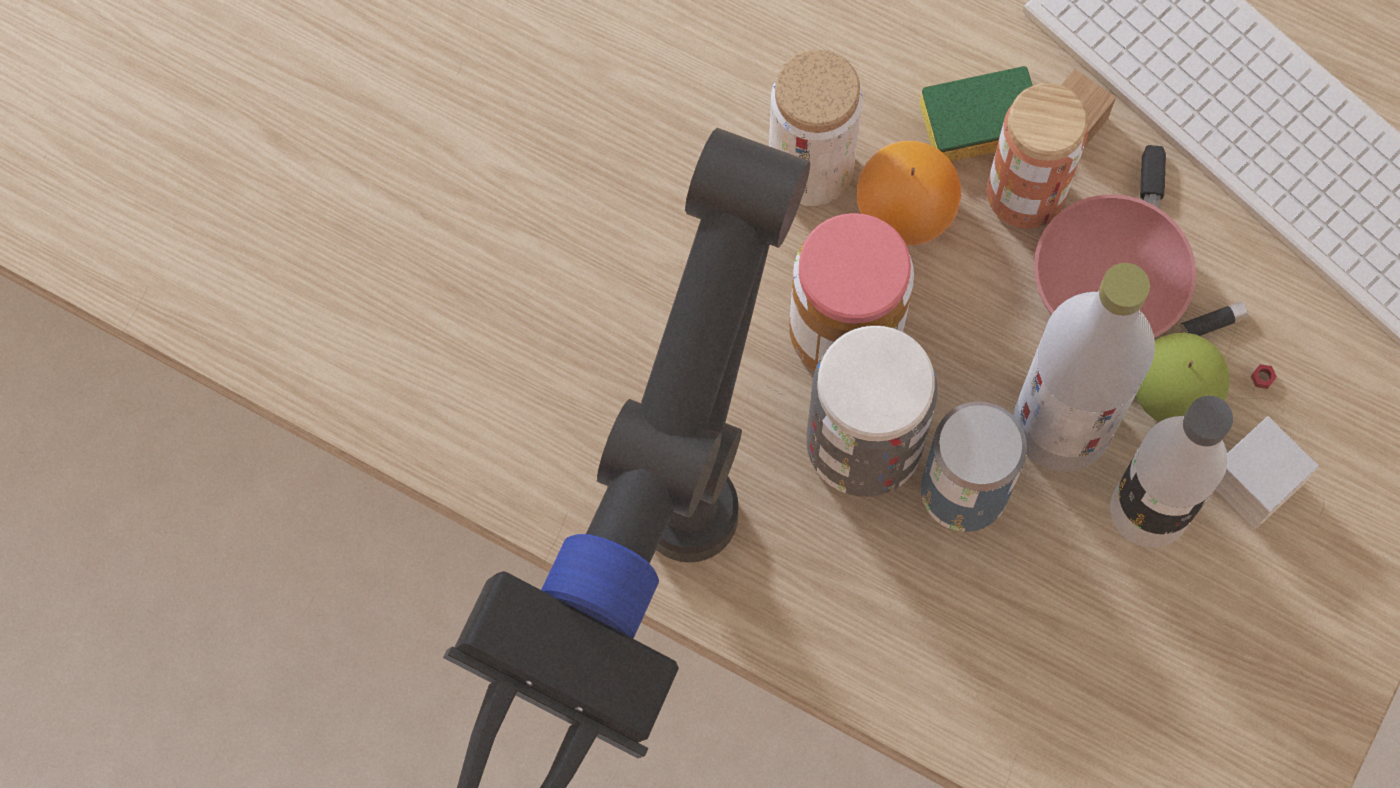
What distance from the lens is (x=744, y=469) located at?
1.788m

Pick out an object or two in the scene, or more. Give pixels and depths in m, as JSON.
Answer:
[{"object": "bottle", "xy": [1173, 474], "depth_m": 1.618}, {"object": "plug", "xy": [1153, 174], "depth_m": 1.843}]

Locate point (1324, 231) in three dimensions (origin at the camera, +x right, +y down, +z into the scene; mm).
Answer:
(482, -125, 1825)

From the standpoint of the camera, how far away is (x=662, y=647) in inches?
93.82

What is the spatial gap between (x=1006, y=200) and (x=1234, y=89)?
0.708ft

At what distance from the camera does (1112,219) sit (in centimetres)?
183.3

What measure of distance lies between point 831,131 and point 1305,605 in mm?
496

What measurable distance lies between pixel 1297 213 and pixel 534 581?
916 millimetres

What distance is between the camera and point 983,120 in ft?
6.048

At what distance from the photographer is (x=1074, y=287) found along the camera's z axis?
5.992 feet

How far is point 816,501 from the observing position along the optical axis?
5.840ft

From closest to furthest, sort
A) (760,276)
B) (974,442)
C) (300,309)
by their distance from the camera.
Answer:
(760,276) < (974,442) < (300,309)

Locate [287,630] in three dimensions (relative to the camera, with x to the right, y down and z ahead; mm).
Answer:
(-417, 239, 2392)

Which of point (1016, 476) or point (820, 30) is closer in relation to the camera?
point (1016, 476)

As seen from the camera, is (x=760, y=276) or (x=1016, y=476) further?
(x=1016, y=476)

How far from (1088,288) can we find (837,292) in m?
0.248

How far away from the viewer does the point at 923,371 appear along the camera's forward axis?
165.1 centimetres

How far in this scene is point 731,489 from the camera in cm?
174.8
